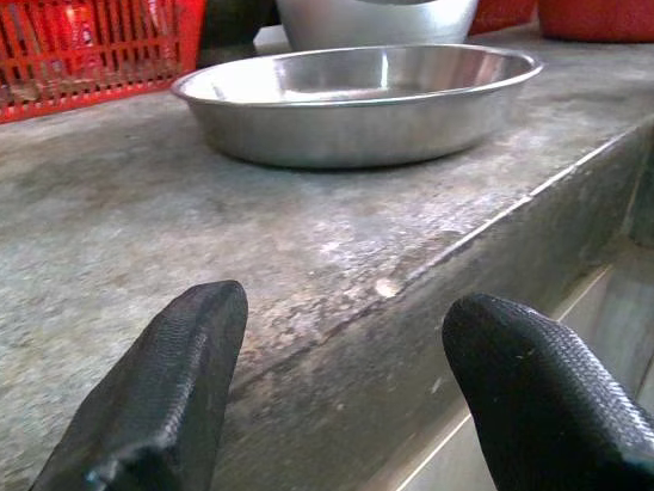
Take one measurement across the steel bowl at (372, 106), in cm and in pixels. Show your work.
Physical size ≈ 14.4 cm
Opposite edges: (197, 119), (515, 96)
Apparent size = √((515 - 197)² + (119 - 96)²) = 319 px
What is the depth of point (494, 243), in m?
0.167
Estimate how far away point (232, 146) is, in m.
0.231
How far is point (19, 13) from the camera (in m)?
0.325
